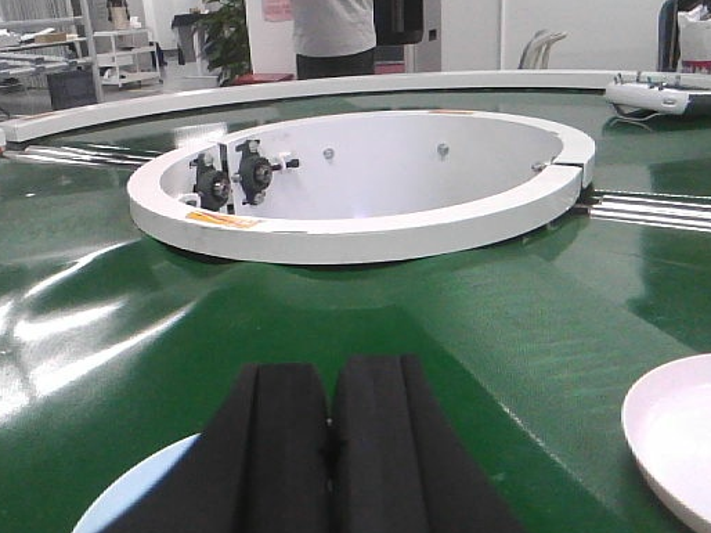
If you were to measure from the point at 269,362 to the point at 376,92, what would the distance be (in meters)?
1.273

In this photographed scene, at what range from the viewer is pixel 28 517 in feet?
1.157

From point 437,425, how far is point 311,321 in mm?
439

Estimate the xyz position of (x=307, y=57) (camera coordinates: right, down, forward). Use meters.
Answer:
(-0.203, -0.901, 2.907)

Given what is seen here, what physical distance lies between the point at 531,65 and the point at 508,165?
3.686ft

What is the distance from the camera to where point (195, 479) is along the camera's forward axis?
0.088 metres

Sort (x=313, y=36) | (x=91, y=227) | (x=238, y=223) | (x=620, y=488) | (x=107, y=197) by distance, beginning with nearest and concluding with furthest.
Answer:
(x=620, y=488), (x=238, y=223), (x=91, y=227), (x=107, y=197), (x=313, y=36)

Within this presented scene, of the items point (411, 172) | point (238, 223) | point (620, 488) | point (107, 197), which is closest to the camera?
point (620, 488)

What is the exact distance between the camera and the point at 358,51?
288.1 cm

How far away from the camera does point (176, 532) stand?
77mm

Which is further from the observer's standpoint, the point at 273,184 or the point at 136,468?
the point at 273,184

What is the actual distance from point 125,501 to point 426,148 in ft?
2.970

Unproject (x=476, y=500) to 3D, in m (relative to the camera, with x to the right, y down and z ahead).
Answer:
(0.015, 0.028, 0.086)

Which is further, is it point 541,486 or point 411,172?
point 411,172

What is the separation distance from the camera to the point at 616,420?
1.339ft

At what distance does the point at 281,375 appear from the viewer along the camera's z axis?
113mm

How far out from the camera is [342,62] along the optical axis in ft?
9.488

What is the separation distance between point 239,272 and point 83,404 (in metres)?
0.221

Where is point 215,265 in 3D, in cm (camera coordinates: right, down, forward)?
(-13.6, -0.1, 66.0)

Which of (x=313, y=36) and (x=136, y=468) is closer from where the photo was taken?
(x=136, y=468)

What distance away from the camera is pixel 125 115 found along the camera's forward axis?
1448 millimetres

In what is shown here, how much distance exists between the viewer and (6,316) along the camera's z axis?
1.872ft

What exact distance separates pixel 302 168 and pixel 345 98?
0.514 meters
